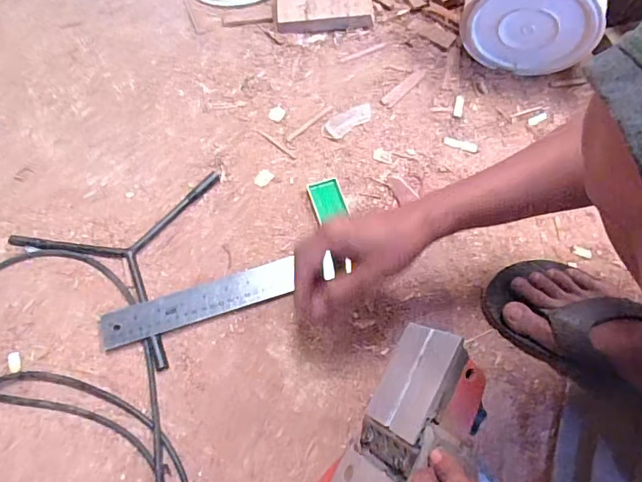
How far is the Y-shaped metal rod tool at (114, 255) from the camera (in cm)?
56.1
